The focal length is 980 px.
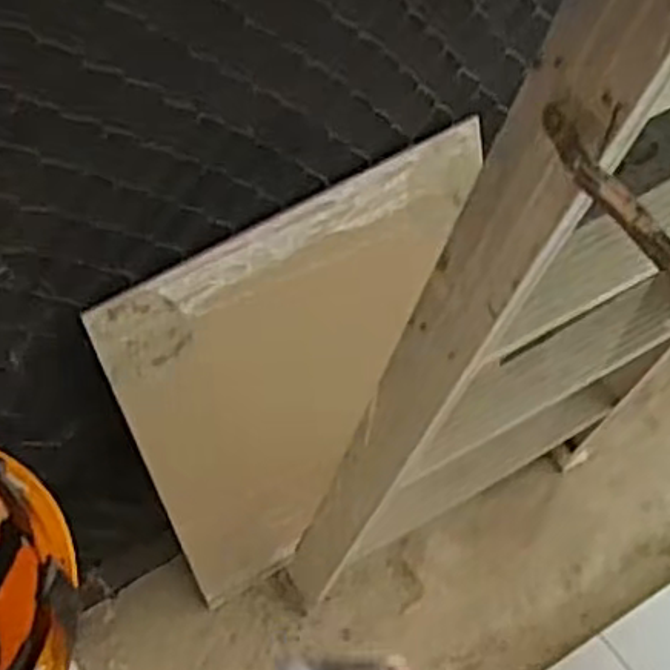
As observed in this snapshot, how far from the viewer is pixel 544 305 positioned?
0.885 metres

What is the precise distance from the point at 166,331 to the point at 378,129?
367mm

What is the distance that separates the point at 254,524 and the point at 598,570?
571mm

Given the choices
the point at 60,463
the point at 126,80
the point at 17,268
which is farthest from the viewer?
the point at 60,463

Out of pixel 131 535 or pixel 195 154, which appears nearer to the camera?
pixel 195 154

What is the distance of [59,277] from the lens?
113.2cm

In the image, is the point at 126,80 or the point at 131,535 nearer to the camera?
the point at 126,80

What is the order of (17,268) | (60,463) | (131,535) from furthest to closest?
(131,535) > (60,463) > (17,268)

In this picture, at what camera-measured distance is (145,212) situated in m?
1.142

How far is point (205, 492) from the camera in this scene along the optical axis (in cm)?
141.5

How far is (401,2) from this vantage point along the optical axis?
3.633 feet

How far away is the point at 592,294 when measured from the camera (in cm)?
87.2

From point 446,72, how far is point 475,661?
879 mm

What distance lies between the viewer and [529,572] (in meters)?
1.579

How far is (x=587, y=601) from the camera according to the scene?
5.184 ft

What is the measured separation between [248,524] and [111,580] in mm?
227

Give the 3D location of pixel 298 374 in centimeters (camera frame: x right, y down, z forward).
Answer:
(-5.4, 6.0, 141.6)

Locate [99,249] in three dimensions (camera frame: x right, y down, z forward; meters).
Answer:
(-0.276, -0.097, 1.147)

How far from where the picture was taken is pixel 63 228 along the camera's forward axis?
3.582 ft

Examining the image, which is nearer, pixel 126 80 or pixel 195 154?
pixel 126 80

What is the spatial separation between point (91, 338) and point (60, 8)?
0.435m

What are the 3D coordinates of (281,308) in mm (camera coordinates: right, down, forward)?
(-75, -33, 1355)

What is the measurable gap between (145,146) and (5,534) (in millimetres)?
543
